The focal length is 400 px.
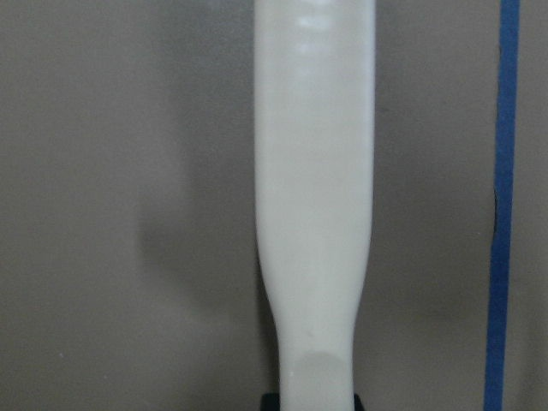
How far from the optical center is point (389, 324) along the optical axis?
0.681ft

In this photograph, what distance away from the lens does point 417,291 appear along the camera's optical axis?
0.679 feet

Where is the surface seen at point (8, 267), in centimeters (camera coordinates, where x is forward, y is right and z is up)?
(20.2, -13.7, -3.2)

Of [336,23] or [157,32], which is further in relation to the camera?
[157,32]

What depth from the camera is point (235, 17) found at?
0.645ft

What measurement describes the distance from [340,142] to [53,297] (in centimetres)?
16.9

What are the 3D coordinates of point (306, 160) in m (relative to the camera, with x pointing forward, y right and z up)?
(0.127, 0.010, 0.014)

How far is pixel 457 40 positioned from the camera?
19.9 centimetres

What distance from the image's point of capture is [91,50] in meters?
0.196

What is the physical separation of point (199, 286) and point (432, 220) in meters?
0.126

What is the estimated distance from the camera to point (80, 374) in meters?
0.206

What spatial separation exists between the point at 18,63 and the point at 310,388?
0.662 feet

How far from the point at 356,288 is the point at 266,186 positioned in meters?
0.046

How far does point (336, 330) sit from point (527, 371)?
0.149m

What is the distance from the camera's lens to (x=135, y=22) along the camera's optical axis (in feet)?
0.642

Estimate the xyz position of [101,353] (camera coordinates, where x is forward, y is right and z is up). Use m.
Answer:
(0.205, -0.090, -0.077)

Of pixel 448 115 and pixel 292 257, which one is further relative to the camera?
pixel 448 115

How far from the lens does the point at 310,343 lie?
0.128 metres

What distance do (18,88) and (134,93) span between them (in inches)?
2.28

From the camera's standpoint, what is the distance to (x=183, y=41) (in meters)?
0.197
